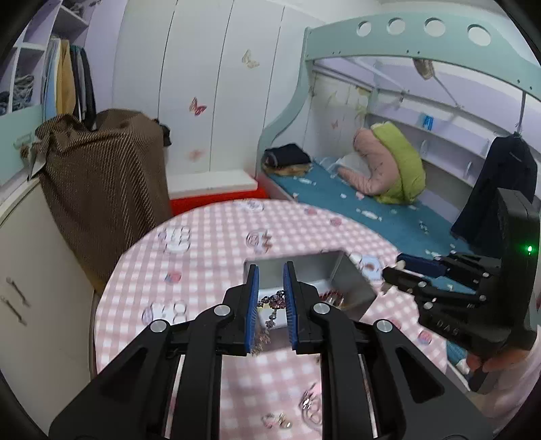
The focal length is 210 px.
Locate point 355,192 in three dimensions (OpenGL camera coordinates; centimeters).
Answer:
(62.0, 18.2, -142.7)

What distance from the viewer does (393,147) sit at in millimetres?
1275

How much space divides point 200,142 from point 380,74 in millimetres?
1483

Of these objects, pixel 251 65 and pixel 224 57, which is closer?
pixel 224 57

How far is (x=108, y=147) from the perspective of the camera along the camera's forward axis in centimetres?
51.9

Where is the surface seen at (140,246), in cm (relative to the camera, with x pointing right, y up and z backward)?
(-23.7, -5.2, -32.2)

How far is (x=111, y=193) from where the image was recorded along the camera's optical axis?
58.4 cm

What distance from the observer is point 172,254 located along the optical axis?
32.4 centimetres

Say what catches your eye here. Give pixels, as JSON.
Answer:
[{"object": "silver chain", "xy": [273, 303]}]

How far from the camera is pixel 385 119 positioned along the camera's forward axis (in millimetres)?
1621

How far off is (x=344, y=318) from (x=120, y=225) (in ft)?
2.726

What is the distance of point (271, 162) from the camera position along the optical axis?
57.03 inches

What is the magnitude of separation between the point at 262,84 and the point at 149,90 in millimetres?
808

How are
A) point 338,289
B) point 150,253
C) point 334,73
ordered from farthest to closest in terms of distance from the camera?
point 334,73 → point 150,253 → point 338,289

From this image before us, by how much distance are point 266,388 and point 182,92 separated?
1.512 meters

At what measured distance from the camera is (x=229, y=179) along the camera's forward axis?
1429 mm

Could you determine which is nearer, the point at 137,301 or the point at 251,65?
the point at 137,301

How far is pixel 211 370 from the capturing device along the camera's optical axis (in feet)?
0.160
